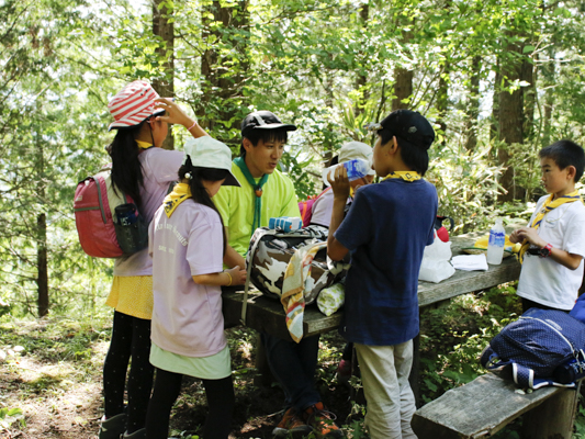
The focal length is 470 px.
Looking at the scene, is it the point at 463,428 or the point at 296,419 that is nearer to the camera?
the point at 463,428

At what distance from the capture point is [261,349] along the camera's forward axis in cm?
366

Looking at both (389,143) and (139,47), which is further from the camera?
(139,47)

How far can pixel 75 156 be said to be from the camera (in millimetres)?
10580

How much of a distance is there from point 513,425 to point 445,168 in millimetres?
4039

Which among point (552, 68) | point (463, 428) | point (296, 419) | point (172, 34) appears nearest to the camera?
point (463, 428)

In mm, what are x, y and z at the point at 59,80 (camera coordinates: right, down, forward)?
(-4615, -2756, 9464)

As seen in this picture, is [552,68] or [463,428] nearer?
[463,428]

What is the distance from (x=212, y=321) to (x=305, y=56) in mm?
3336

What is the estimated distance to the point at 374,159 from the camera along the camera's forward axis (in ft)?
7.43

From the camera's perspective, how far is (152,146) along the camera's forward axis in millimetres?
2665

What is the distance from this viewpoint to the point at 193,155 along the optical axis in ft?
7.21

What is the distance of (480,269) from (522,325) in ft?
1.89

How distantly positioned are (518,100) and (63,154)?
949 centimetres

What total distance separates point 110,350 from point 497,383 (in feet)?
6.90

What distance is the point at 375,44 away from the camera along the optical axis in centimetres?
499

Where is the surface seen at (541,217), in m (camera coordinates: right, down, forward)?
(1.69, -0.01, 3.14)

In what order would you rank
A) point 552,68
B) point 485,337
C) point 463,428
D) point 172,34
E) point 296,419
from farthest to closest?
1. point 552,68
2. point 172,34
3. point 485,337
4. point 296,419
5. point 463,428

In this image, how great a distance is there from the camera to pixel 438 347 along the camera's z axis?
14.6 feet

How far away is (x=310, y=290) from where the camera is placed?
2.17 metres

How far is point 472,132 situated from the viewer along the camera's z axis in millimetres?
11463

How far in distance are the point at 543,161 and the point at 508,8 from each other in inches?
110

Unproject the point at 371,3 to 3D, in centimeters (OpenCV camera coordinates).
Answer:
(107, -293, 636)
